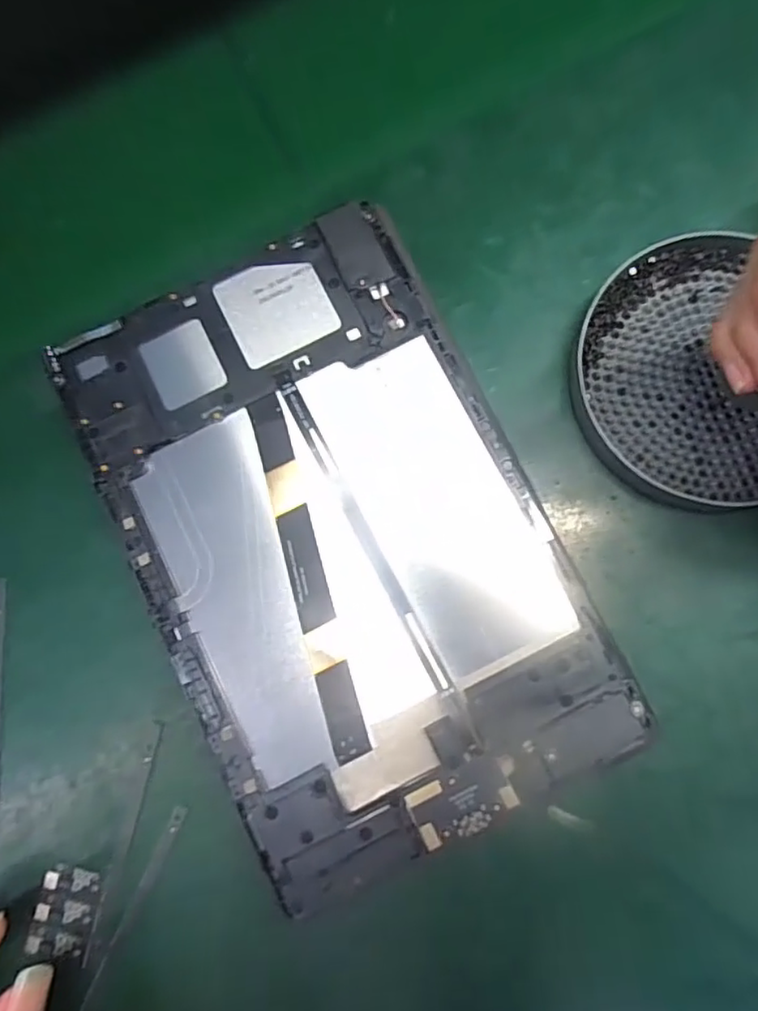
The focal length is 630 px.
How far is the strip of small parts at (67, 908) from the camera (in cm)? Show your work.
Edges: (78, 866), (51, 962)
Real span: about 4.0 cm
Apparent span = sqrt((78 - 51)^2 + (962 - 866)^2) = 100 px
Distance = focal length * real span / apparent span = 630 * 4.0 / 100 = 25.2 cm
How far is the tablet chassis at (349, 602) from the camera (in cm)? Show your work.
Edges: (204, 281), (476, 834)
Real span: about 24.5 cm
Apparent span = sqrt((476 - 204)^2 + (834 - 281)^2) = 616 px
Distance = focal length * real span / apparent span = 630 * 24.5 / 616 = 25.1 cm
